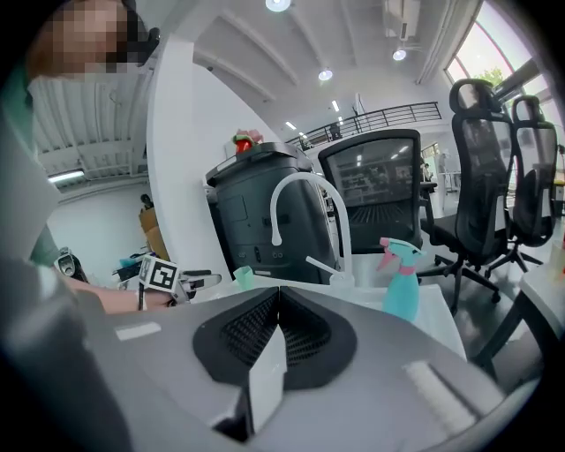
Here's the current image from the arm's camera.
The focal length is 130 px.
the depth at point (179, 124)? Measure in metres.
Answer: 0.54 metres.
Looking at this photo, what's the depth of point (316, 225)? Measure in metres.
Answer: 0.61 metres.
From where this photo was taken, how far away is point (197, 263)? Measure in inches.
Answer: 23 inches.
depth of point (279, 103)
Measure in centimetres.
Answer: 509 centimetres.
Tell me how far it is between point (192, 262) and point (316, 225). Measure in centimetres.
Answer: 62 centimetres.
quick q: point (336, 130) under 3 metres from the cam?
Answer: No.
